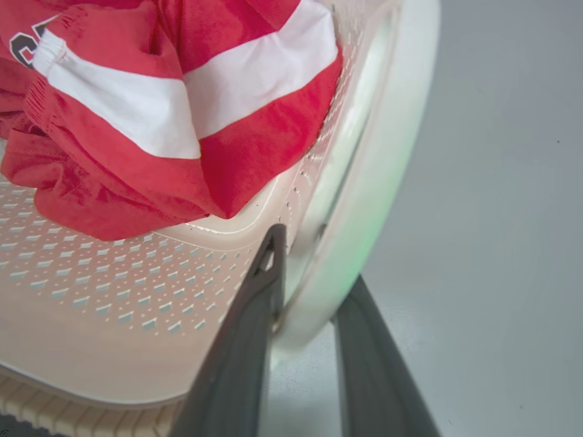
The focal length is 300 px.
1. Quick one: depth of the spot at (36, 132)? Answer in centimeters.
19.8
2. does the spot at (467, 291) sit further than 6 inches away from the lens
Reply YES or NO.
YES
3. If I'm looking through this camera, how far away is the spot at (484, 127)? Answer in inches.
10.9
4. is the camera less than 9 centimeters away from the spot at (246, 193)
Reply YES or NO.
NO
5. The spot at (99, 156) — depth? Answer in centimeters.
17.0
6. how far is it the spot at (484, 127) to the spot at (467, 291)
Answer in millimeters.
165
